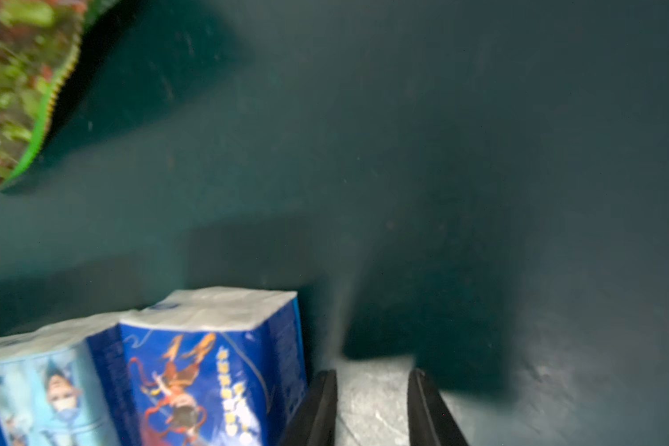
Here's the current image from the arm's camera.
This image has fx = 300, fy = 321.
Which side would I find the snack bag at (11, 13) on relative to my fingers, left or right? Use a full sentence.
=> Relative to my fingers, the snack bag at (11, 13) is on my left.
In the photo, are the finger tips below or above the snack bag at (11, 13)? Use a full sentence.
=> The finger tips appear below the snack bag at (11, 13) in the photo.
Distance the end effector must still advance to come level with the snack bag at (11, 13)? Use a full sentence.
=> Along the tool axis, the snack bag at (11, 13) sits beyond the tool tip by 36mm.
